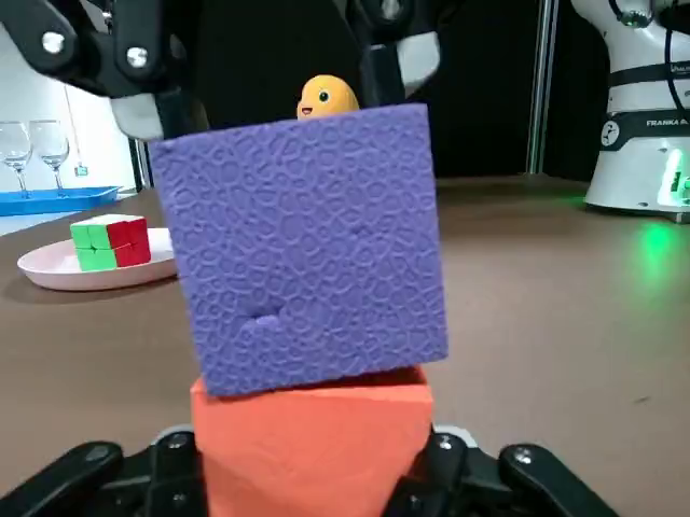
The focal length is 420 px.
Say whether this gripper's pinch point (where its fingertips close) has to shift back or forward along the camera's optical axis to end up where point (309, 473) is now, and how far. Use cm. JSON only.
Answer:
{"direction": "back", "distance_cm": 5.5}

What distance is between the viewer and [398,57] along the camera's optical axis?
13.1 cm

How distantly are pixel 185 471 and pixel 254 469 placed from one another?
0.016 meters

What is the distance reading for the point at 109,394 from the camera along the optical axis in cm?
22.0

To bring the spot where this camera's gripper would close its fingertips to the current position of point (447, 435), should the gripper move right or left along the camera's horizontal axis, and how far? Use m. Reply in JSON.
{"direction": "right", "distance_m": 0.034}

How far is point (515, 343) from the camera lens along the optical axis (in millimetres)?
261

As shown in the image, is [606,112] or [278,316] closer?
[278,316]

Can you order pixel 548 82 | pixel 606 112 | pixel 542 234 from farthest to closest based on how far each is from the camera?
pixel 548 82, pixel 606 112, pixel 542 234

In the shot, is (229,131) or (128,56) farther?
(128,56)

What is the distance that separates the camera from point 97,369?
245 millimetres

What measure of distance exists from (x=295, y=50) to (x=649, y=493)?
1227 mm

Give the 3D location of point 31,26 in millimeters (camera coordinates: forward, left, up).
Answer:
(114, 86, 65)

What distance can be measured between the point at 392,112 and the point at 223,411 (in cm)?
7.6

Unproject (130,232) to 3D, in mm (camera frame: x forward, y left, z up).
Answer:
(419, 217, 33)

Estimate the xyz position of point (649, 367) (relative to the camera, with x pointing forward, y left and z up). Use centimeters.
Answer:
(22.9, -16.7, -5.7)

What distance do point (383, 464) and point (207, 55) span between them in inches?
50.14

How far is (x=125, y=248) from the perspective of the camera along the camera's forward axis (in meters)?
0.412

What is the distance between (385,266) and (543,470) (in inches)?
2.29

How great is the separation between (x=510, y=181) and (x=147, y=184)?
3.434 ft

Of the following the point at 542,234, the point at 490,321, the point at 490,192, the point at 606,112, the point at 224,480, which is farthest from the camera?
the point at 490,192

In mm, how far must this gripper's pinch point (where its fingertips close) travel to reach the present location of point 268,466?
57

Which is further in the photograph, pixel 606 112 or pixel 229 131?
pixel 606 112

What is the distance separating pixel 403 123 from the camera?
8.4 cm

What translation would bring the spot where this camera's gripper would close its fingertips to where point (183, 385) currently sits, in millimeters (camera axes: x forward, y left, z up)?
(71, 81, -15)

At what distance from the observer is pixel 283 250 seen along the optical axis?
0.283 ft

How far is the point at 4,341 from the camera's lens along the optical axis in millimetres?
285

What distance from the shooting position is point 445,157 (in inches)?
50.11
